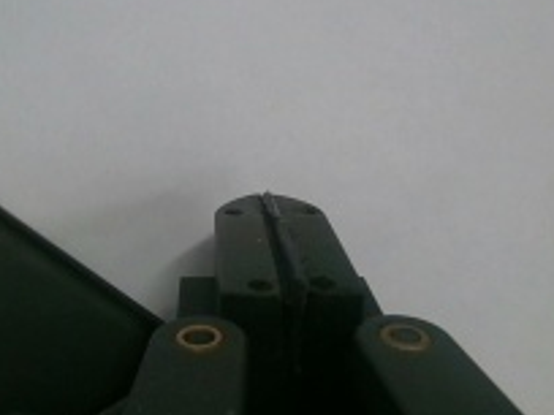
Give me the direct distance from the spot at pixel x=495, y=313 to the spot at pixel x=69, y=394. I need it in metres. Round it.
Roughly 0.10 meters.
is the camera less than 0.07 meters away from the spot at pixel x=319, y=183
No.
Please determine whether the spot at pixel x=226, y=147 is closer to the camera than the spot at pixel x=492, y=4.
Yes.
Is the spot at pixel x=495, y=313 less than 0.1 meters from the camera?
No.
For this photo, is the spot at pixel x=528, y=47 or the spot at pixel x=69, y=394 closer to the camera?
The spot at pixel x=69, y=394.
